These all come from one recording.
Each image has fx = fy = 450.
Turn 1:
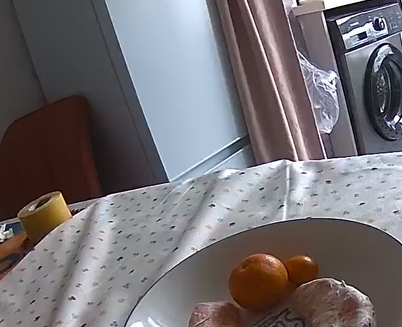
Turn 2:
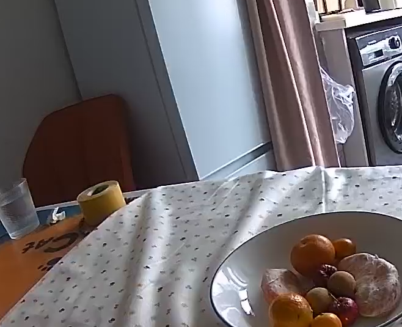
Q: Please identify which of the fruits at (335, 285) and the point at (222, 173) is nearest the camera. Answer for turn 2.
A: the fruits at (335, 285)
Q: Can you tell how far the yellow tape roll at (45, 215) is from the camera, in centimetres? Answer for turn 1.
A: 66.3 cm
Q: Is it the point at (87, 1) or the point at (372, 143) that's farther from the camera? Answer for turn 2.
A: the point at (372, 143)
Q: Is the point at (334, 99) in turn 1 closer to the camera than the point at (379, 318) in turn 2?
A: nope
